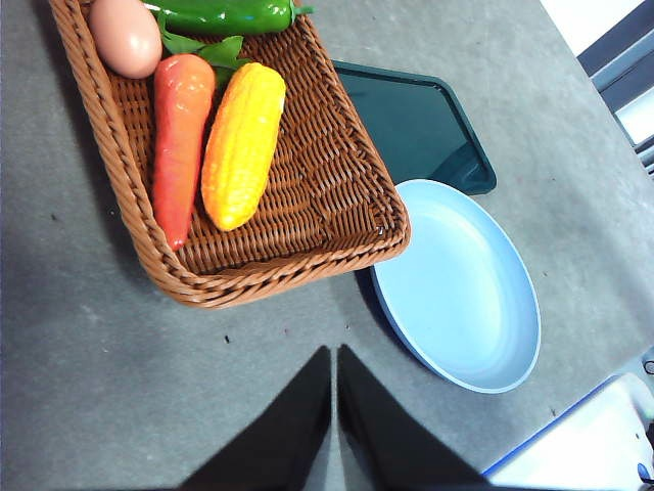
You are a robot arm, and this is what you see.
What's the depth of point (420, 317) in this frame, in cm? 40.0 cm
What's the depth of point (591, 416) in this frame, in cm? 46.6 cm
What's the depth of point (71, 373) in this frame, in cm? 24.7 cm
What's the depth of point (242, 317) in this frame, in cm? 31.3 cm
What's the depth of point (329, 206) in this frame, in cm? 37.3 cm
